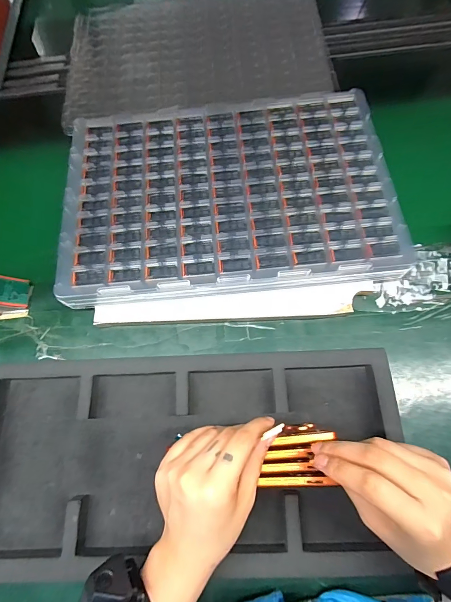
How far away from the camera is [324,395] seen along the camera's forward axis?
1.216 ft

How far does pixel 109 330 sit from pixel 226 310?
0.532ft

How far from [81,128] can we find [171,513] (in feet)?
1.714

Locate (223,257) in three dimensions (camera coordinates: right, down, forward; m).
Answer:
(-0.002, -0.055, 0.394)

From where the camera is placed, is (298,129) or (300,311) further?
(298,129)

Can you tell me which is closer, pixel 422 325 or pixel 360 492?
pixel 360 492

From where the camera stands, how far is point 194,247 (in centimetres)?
40.3

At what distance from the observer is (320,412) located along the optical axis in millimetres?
363

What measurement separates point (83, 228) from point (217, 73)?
36.0 cm

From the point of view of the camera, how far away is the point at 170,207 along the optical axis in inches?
16.74

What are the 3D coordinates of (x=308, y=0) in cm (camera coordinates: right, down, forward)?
(15.6, -56.7, 58.4)

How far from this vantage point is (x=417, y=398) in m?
0.375

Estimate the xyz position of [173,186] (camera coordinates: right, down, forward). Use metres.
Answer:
(-0.074, -0.162, 0.438)

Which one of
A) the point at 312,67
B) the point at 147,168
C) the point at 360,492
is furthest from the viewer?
the point at 312,67

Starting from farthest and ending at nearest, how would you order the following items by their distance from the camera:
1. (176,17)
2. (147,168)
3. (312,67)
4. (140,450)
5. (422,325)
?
(176,17) > (312,67) > (147,168) > (422,325) > (140,450)

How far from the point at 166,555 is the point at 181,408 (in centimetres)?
13.3

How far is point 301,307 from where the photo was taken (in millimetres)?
416

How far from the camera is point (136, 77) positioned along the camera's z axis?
21.34 inches

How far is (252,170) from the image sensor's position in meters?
0.439

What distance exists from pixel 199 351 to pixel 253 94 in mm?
415

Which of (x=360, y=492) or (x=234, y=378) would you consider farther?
(x=234, y=378)

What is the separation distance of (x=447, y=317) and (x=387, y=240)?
13.1cm

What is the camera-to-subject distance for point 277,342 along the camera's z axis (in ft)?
1.330
